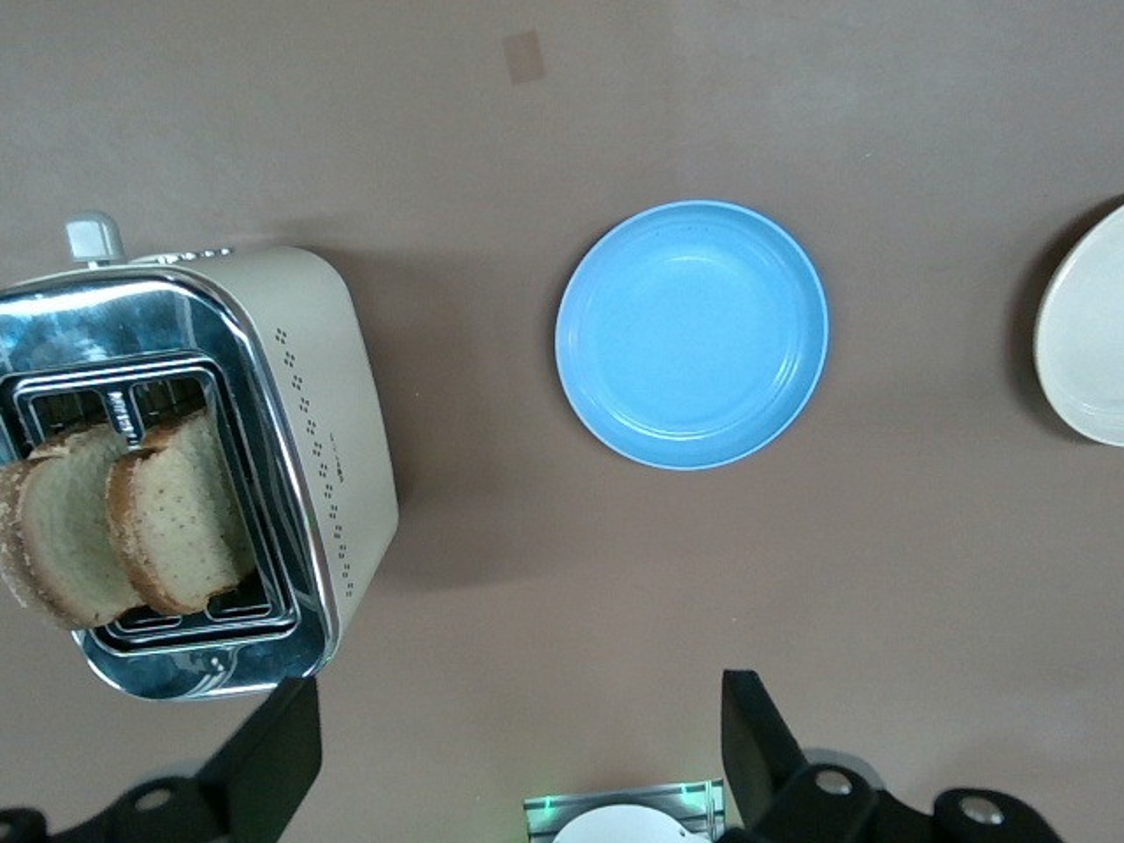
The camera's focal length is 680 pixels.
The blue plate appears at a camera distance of 0.509 m.
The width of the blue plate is 0.199 m.
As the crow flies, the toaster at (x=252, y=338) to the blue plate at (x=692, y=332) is 0.305 m.
